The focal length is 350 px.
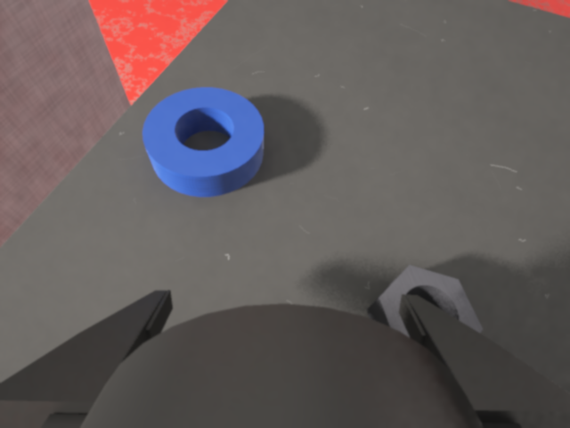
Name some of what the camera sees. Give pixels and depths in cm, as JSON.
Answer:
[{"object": "nut", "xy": [428, 290], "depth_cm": 15.8}]

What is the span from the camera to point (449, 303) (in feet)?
0.506

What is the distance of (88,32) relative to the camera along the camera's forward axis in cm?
54.7

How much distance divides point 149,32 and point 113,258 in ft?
4.545

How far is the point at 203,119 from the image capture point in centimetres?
20.8

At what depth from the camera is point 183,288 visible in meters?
0.166

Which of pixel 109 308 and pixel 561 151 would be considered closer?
pixel 109 308

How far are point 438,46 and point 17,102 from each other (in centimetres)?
53.1

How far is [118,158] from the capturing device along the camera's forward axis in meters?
0.201

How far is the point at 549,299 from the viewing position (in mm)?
177

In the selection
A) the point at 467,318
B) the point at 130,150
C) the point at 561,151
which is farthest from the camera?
the point at 561,151

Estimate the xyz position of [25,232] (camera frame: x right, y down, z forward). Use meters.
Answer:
(-0.130, 0.009, 0.175)

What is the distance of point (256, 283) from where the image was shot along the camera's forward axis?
170 mm

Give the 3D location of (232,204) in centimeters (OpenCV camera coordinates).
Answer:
(-2.9, -0.5, 19.1)

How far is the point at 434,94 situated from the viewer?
0.249 m

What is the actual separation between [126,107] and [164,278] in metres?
0.633

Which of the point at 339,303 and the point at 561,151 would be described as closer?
the point at 339,303

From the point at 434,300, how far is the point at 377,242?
0.131ft
